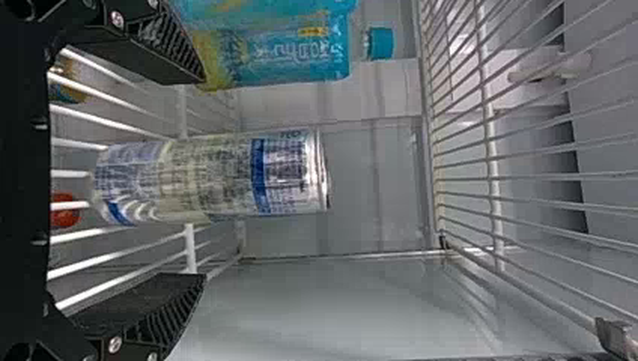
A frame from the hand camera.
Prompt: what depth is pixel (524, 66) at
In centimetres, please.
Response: approximately 44.8 cm

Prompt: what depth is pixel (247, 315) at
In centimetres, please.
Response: approximately 26.4 cm

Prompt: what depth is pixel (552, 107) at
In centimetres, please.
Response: approximately 45.2 cm

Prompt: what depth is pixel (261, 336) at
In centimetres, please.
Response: approximately 22.2 cm

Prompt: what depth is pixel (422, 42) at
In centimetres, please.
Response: approximately 45.8 cm

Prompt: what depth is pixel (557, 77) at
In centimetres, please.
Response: approximately 42.8 cm

